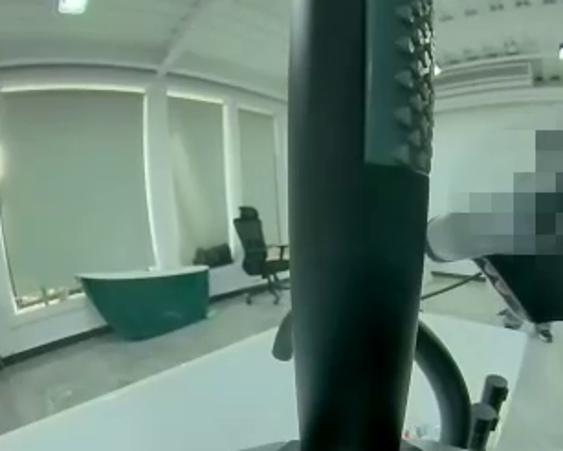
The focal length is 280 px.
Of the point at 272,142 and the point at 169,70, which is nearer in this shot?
the point at 169,70

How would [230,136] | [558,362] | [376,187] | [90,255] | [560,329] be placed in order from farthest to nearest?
[230,136] > [90,255] > [560,329] > [558,362] > [376,187]

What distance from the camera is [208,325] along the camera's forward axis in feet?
9.14

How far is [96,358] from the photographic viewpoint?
2.17 meters

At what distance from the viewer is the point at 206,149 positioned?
3.83 metres

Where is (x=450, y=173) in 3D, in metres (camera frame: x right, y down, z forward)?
(2.534, -0.925, 3.881)

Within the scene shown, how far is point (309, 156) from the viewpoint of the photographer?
0.08m

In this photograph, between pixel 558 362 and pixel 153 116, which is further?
pixel 153 116

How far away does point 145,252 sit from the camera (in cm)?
335.1

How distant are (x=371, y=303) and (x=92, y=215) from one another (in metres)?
3.60

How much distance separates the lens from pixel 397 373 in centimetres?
6.8

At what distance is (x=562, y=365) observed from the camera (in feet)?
3.71

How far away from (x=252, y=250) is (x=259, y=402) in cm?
285.3

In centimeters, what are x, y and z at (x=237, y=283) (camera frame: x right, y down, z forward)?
(-63.1, 78.8, 387.4)

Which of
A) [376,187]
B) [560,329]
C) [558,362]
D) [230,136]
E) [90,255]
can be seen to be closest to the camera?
[376,187]

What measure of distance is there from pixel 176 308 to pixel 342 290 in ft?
9.70

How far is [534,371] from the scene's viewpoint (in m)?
1.17

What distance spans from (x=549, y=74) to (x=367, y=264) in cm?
477.3

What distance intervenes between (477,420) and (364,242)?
0.42 m

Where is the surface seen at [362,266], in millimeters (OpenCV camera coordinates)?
(22, 11, 73)

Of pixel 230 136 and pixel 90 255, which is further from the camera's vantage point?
pixel 230 136

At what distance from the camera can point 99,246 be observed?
3004mm

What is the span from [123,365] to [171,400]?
180.6 cm
